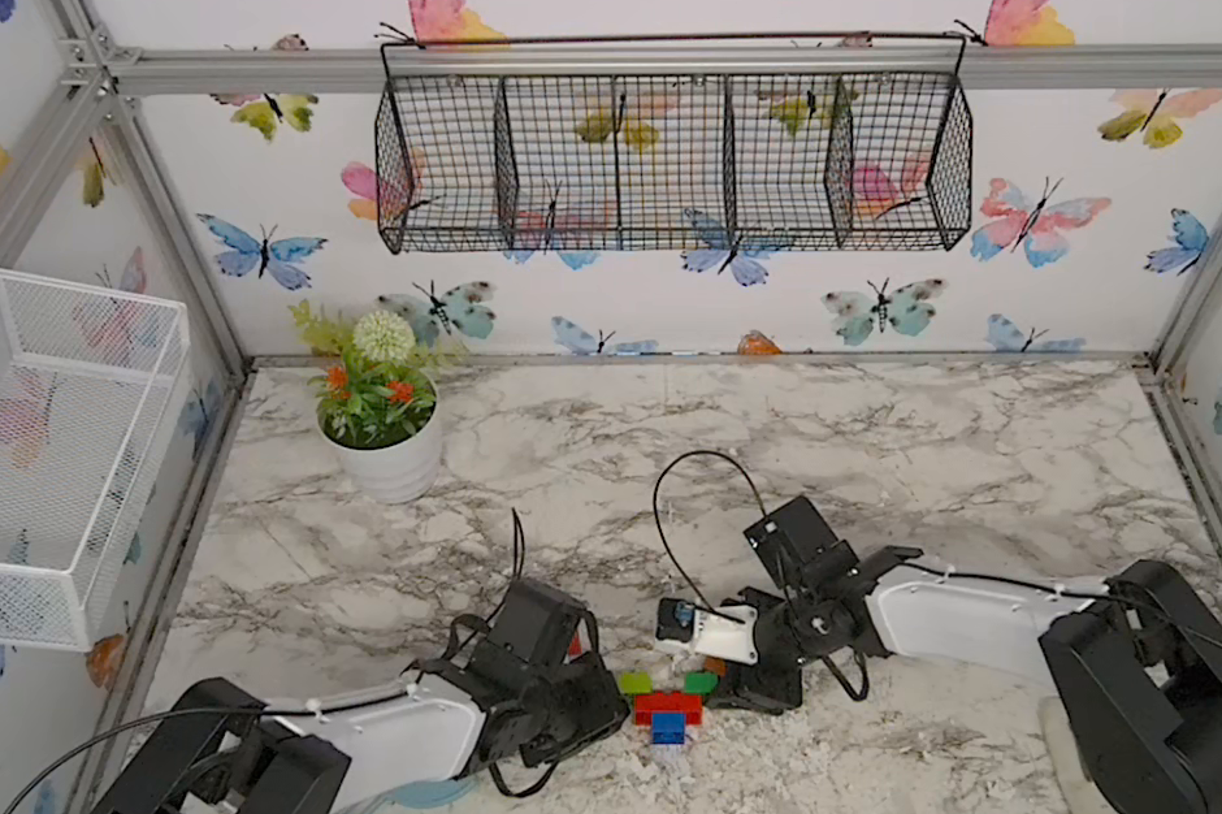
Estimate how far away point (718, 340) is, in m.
1.260
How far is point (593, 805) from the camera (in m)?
0.881
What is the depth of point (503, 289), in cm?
120.1
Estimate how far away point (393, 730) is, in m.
0.571
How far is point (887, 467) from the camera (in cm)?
113.6
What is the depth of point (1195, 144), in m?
1.023
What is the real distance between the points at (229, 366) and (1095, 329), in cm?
110.5
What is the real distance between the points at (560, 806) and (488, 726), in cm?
24.6
